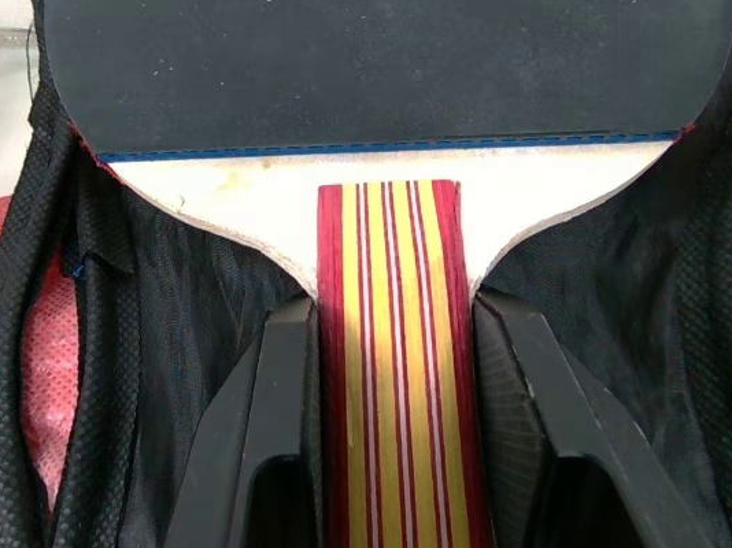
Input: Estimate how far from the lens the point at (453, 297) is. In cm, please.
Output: The point at (453, 297) sits about 8.5 cm away.
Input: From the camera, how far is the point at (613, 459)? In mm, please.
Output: Roughly 60 mm from the viewpoint.
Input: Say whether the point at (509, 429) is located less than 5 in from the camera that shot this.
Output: Yes.
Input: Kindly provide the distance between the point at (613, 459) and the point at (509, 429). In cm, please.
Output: I'd say 1.3 cm.
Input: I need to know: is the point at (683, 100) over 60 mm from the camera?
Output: Yes.
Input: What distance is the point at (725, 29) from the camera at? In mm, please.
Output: That's 108 mm.
